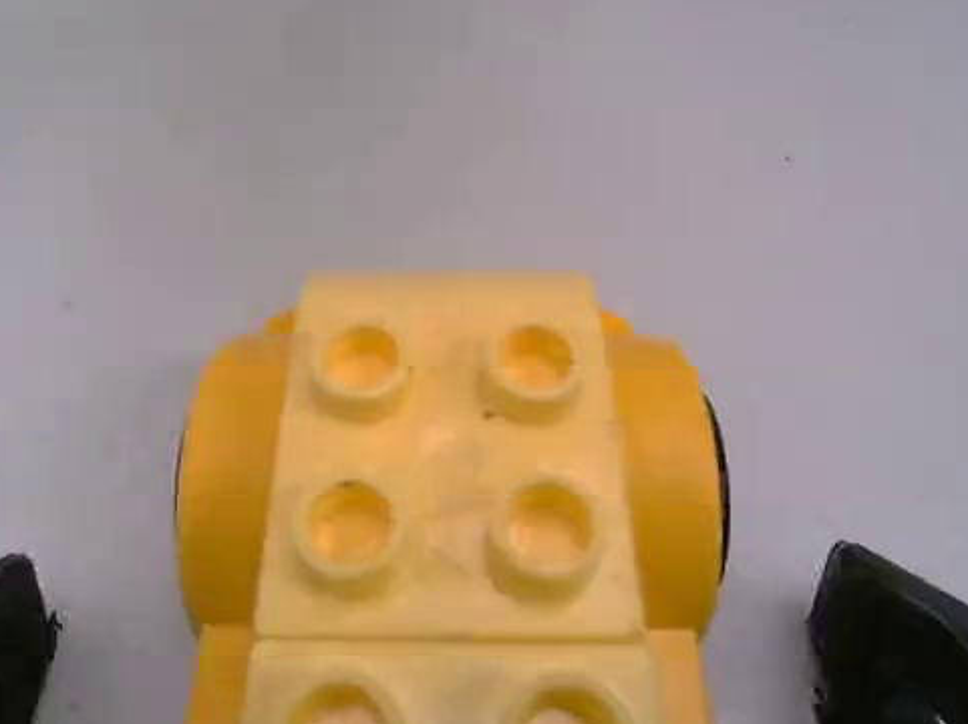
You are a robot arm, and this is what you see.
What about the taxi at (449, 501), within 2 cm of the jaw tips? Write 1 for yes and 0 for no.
0
